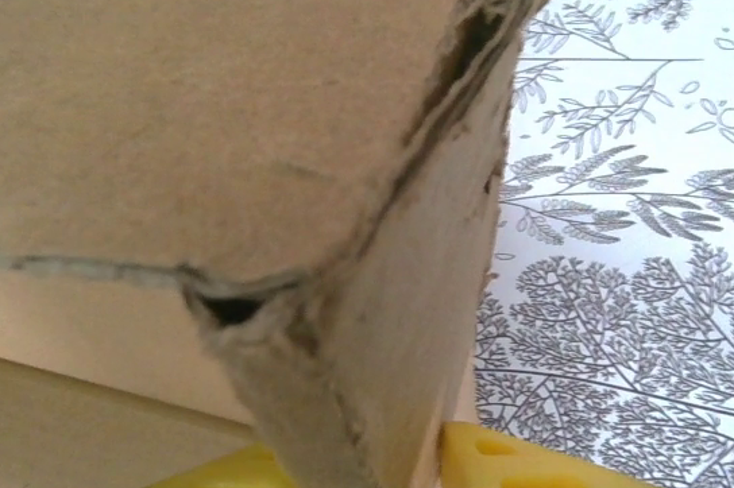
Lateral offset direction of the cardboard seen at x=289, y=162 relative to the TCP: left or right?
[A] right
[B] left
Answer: B
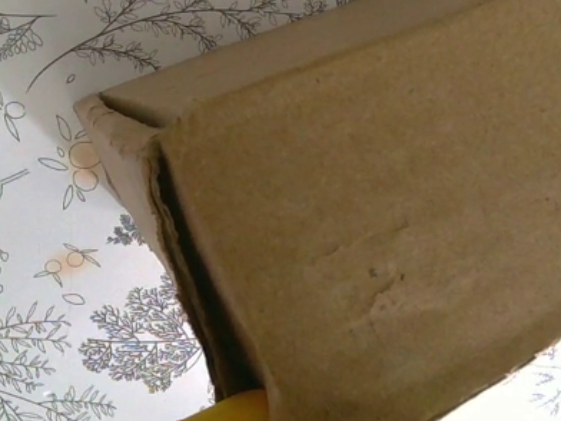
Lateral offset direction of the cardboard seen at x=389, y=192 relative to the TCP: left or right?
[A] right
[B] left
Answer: A
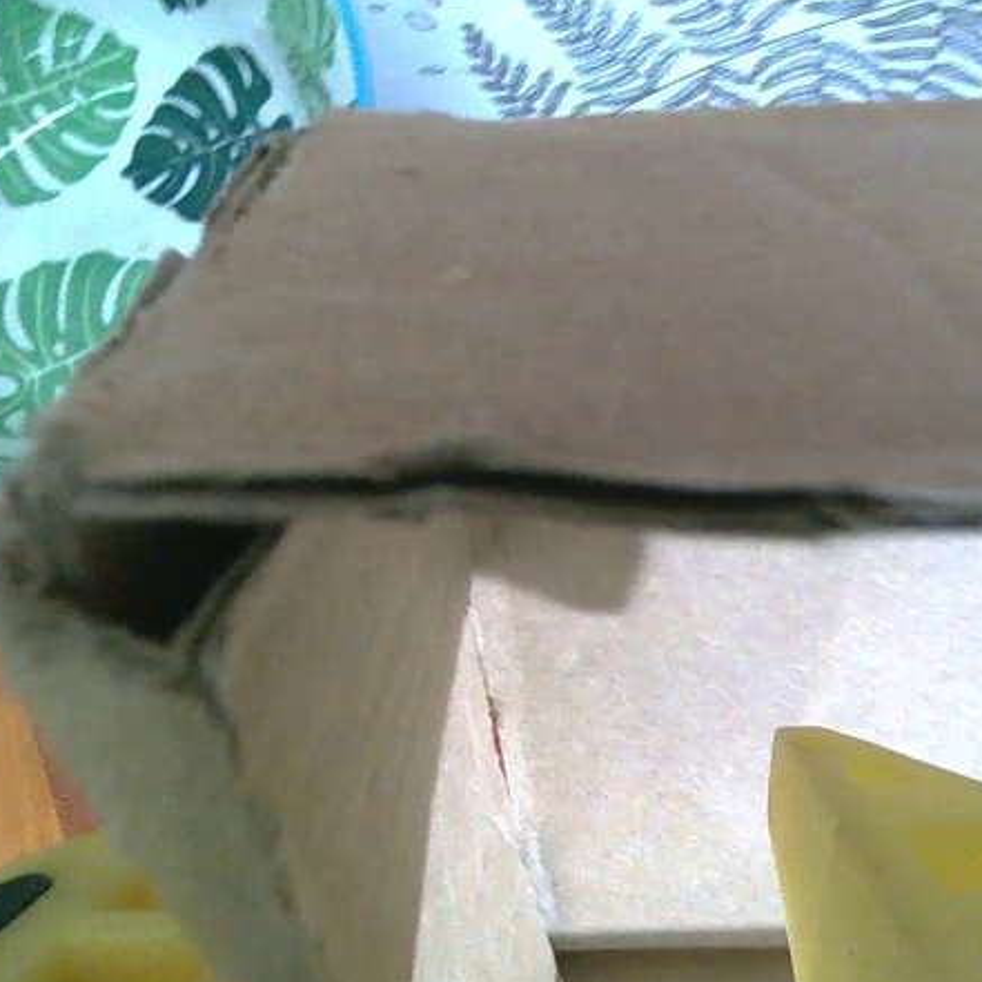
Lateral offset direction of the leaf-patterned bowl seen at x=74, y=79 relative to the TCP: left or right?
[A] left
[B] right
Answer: A
